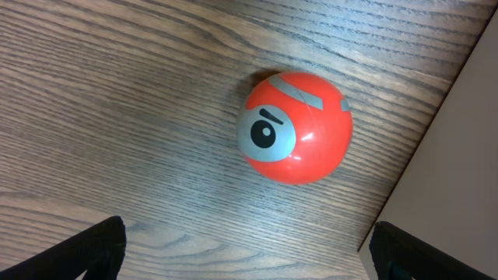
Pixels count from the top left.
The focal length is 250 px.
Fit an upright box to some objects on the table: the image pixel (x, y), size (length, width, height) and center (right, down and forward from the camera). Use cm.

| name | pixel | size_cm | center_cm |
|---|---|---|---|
| red ball | [293, 127] | [5.0, 4.8, 5.8] | [2.1, -1.2, 13.3] |

